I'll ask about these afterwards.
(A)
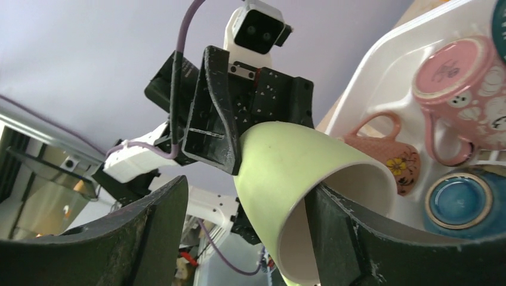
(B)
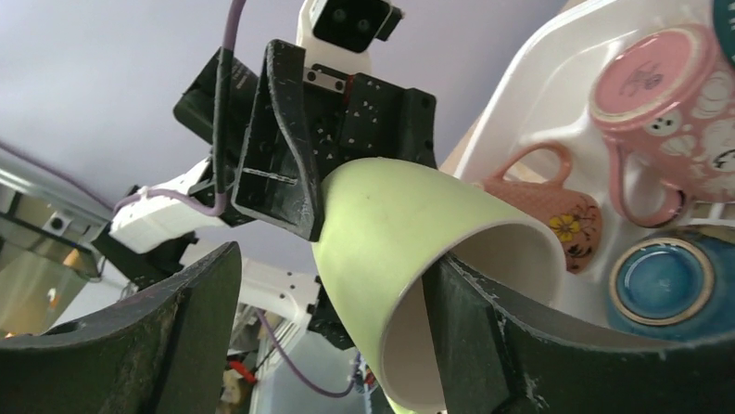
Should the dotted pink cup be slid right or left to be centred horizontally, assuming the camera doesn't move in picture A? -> left
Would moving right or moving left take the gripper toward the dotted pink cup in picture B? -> right
